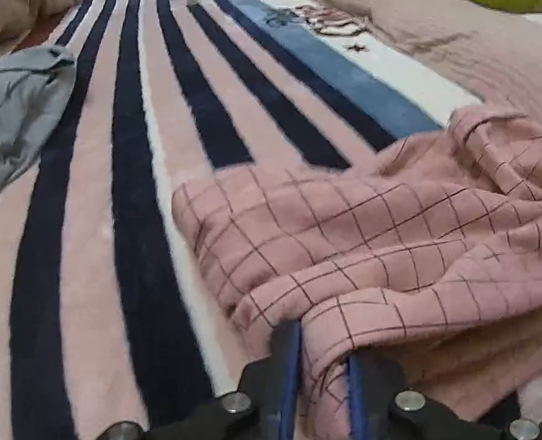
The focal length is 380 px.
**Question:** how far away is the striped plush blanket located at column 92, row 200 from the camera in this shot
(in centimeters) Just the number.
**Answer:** 23.9

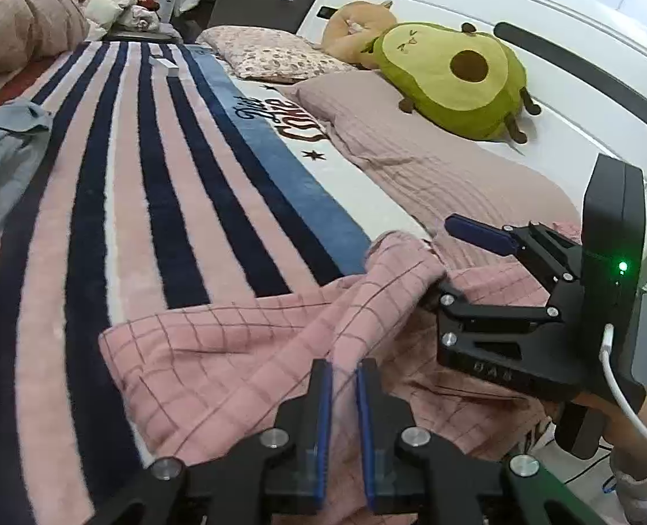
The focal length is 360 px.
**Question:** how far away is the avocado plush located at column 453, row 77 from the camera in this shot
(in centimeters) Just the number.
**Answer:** 64.2

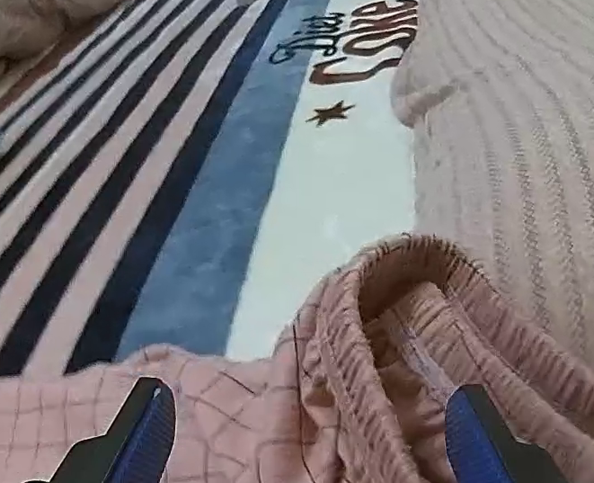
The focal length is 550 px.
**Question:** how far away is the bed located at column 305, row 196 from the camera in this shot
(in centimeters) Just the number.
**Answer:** 36.5

